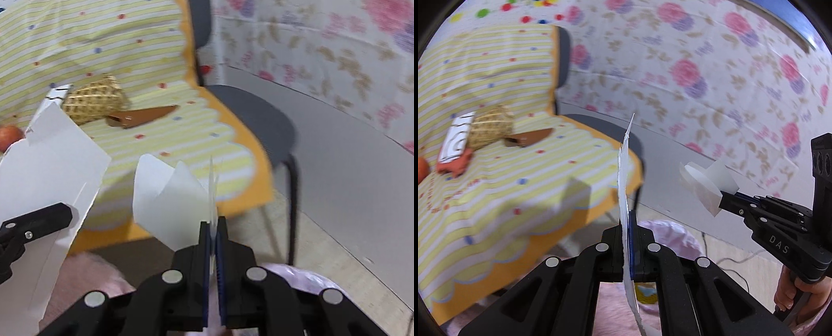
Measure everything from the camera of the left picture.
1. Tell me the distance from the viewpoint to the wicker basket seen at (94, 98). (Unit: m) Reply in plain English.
Measured from the camera, the wicker basket seen at (94, 98) is 0.431 m away.
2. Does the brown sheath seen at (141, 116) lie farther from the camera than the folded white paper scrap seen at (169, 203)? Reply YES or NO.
YES.
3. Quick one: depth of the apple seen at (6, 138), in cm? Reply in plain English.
Relative to the camera, the apple seen at (6, 138) sits at a depth of 44.0 cm.
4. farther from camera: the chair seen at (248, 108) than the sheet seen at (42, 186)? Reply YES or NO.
YES.
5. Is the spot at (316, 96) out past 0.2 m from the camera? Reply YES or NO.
YES.
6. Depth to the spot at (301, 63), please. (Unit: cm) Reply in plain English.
From where the picture was taken, the spot at (301, 63) is about 56.2 cm away.
